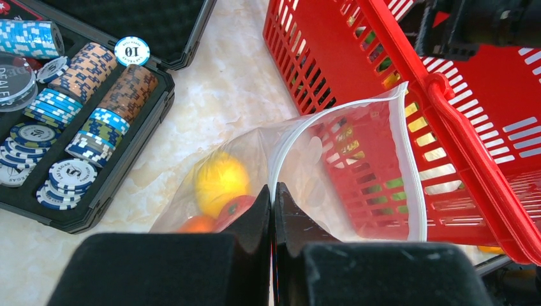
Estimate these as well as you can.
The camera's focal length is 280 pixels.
How far away does the spot at <88, 178> sit from the point where this was shot, in centimetres?
~27.8 cm
Of the two, the spot at <521, 131> and the spot at <170, 213>, which one is farther back?
the spot at <521, 131>
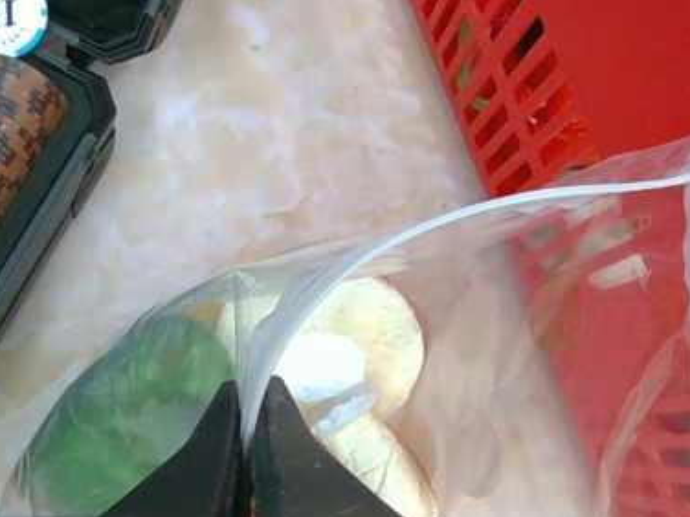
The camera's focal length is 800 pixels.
How far away does the spot at <580, 48> sit from the point where this was shot, in centimetres?
~30.9 cm
Of the two, the spot at <239, 387> and the spot at <147, 112>, which one is farther back?
the spot at <147, 112>
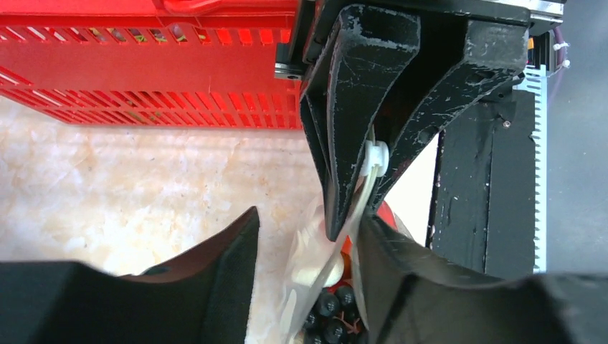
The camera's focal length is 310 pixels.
How far away does the spot at <569, 87> sit from the point where this was shot, in centimetres?
~41.7 cm
Of the two, the spot at <162, 62> and the spot at <143, 319>, which one is farther back?
the spot at <162, 62>
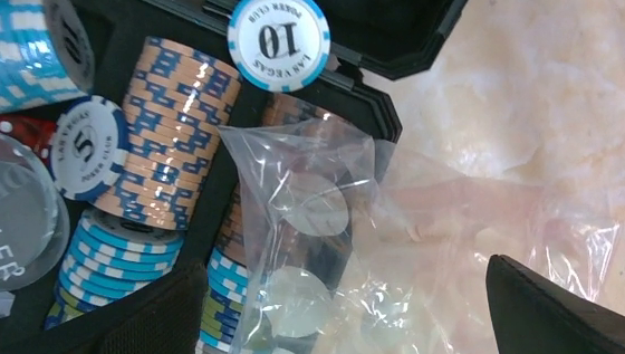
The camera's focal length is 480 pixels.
How far away does the spot at <198, 344> sit from the point where this was shot, in centimetres?
~12.5 cm
Of the two, the spot at <32, 144> and the spot at <539, 16>, which one is farther back?
the spot at <539, 16>
